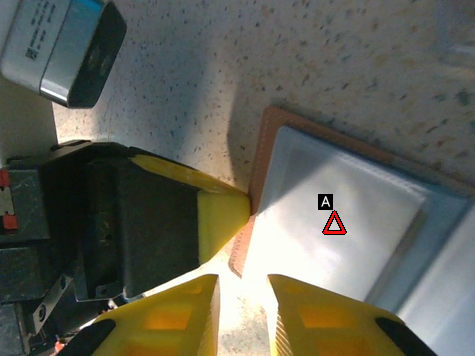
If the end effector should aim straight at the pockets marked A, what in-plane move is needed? The offset is 3.6cm right and 0.7cm up.
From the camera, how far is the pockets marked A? The pockets marked A sits about 11.3cm away.
